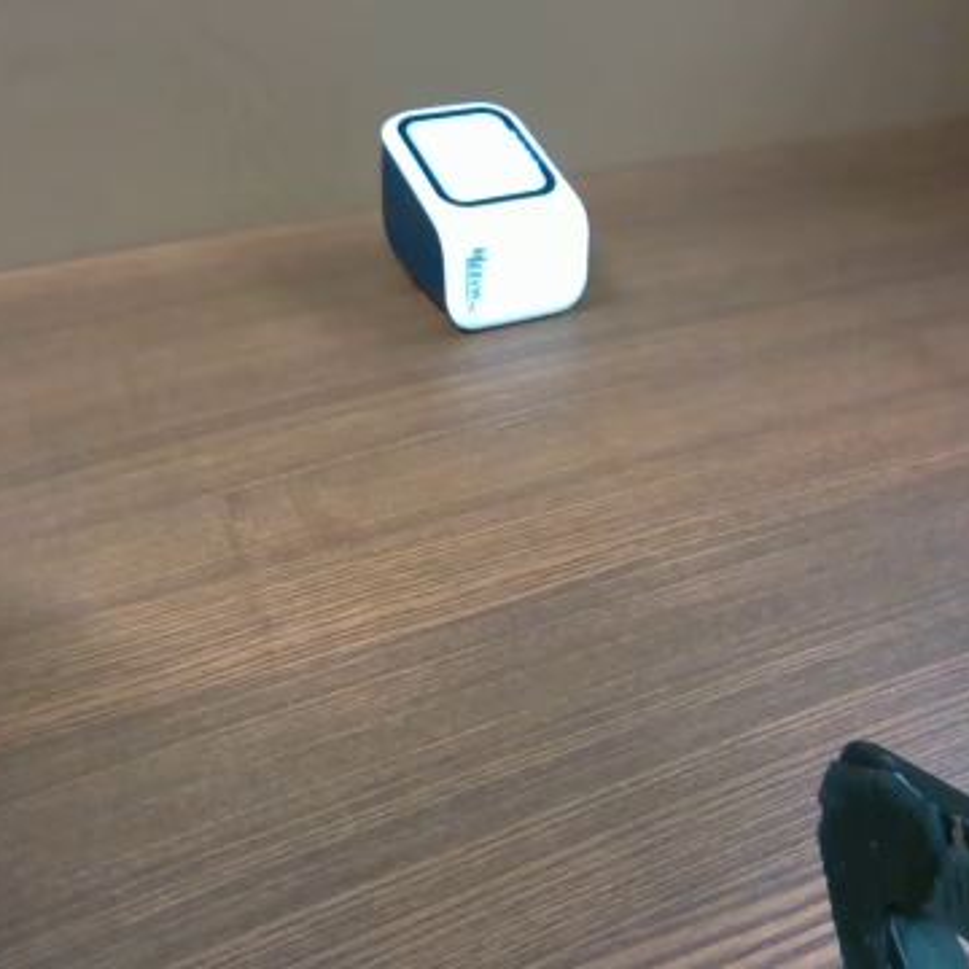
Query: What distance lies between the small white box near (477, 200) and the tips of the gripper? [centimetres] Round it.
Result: 42 centimetres.
